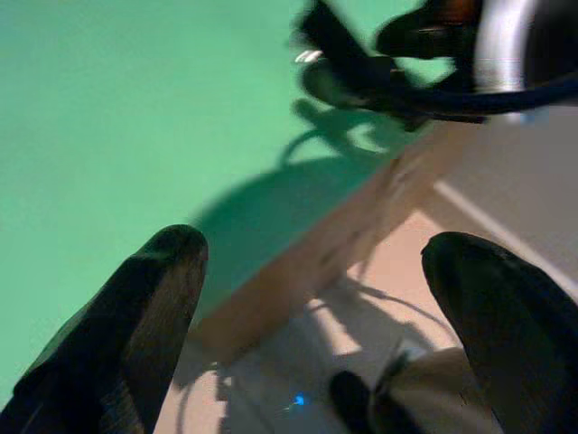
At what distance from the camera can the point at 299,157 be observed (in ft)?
0.796

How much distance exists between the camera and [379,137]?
0.251 meters

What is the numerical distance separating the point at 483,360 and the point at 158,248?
0.076 m

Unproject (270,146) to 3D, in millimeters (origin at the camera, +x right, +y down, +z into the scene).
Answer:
(-13, -49, 244)

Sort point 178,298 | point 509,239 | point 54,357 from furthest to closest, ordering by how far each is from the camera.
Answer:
1. point 509,239
2. point 178,298
3. point 54,357

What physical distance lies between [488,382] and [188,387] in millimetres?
687

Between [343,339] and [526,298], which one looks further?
[343,339]

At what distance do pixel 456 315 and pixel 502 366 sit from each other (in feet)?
0.056

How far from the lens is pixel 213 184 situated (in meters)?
0.231

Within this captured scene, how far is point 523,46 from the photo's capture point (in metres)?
0.127

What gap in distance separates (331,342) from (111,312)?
736mm

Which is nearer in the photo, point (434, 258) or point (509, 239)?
point (434, 258)

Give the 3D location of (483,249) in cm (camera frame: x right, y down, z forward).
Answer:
(4.4, 0.7, 8.3)

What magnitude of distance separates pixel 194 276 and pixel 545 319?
76 millimetres

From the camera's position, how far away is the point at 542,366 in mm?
62

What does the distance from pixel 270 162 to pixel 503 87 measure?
0.142 meters

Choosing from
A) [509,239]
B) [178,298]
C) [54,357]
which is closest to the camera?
[54,357]

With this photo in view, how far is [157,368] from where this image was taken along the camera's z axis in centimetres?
7.2

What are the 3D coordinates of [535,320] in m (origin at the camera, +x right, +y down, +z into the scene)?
(0.043, 0.018, 0.064)

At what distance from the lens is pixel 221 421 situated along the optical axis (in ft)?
2.171

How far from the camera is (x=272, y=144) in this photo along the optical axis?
245mm

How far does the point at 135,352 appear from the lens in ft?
0.203

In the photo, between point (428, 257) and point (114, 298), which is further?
point (428, 257)
